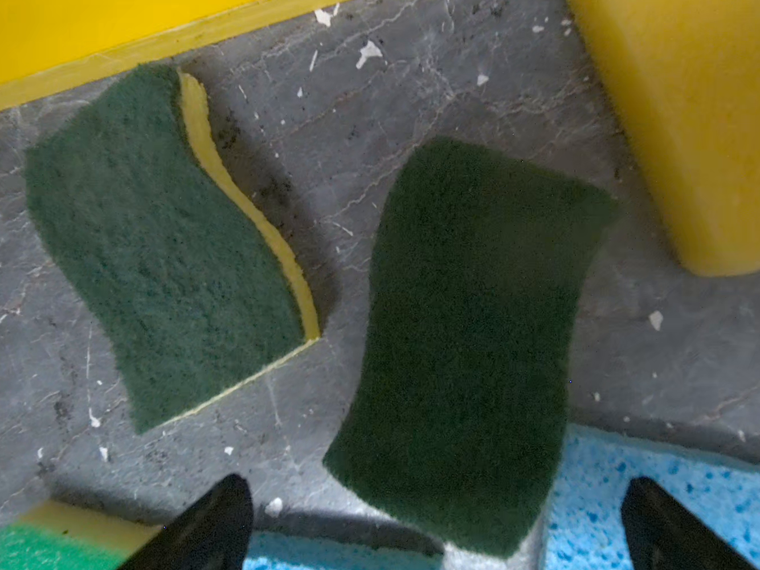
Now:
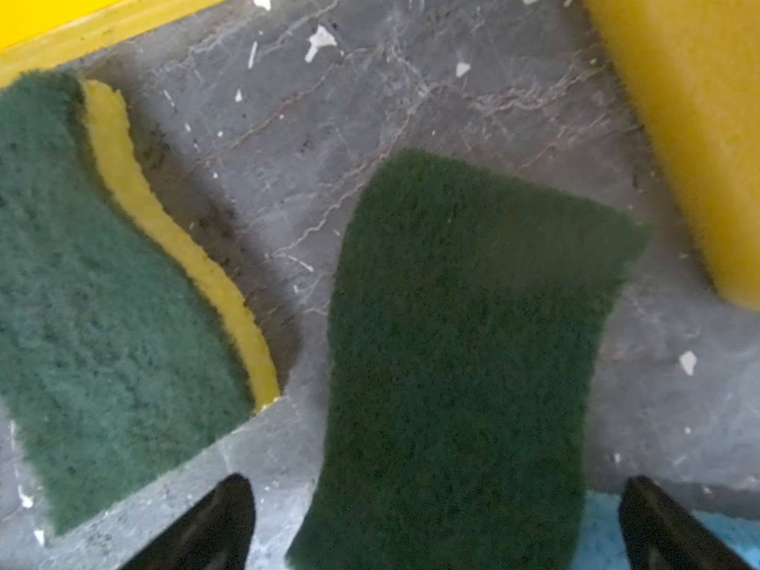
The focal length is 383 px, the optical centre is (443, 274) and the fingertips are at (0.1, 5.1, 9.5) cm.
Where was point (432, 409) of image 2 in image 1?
[450, 334]
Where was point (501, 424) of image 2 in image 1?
[503, 347]
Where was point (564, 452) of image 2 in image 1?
[552, 372]
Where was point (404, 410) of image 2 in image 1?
[428, 335]
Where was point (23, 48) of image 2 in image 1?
[131, 46]
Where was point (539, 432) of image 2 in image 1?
[533, 354]
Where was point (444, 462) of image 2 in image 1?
[458, 375]
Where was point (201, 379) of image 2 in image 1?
[265, 309]
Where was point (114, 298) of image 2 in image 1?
[199, 242]
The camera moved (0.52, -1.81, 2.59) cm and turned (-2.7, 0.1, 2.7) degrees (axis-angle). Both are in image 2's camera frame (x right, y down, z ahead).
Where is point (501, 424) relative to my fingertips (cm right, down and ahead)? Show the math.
Same point in image 1: (503, 347)
Lens distortion: small
Without the rotation = (503, 347) rotated by (2.7, -0.1, -2.7) degrees = (505, 326)
Disparity in y = 326 − 424 = -98 px
Pixels from centre = 326 − 274 = 52 px
Depth = (focal length × move down − pixels from centre × move ahead) / disparity = (383 × (-1.81) − 52 × 2.59) / (-98) = (-693.23 − 134.68) / (-98) = -827.91 / (-98) = 8.4 cm
Right of the camera ≈ 1.3 cm
Down from the camera ≈ 3.1 cm
Offset = (right, down, depth) − fingertips = (1.3, 3.1, 8.4) − (0.1, 5.1, 9.5) = (1.2, -2.0, -1.1) cm
Between the fingers? no
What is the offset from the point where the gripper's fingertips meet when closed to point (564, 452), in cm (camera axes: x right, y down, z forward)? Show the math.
Same point in image 1: (552, 372)
Lens distortion: small
Without the rotation = (552, 372) rotated by (2.7, -0.1, -2.7) degrees = (554, 348)
Disparity in y = 348 − 452 = -104 px
Pixels from centre = 348 − 274 = 74 px
Depth = (focal length × move down − pixels from centre × move ahead) / disparity = (383 × (-1.81) − 74 × 2.59) / (-104) = (-693.23 − 191.66) / (-104) = -884.89 / (-104) = 8.5 cm
Right of the camera ≈ 2.7 cm
Down from the camera ≈ 3.7 cm
Offset = (right, down, depth) − fingertips = (2.7, 3.7, 8.5) − (0.1, 5.1, 9.5) = (2.6, -1.4, -1.0) cm
Between the fingers? maybe
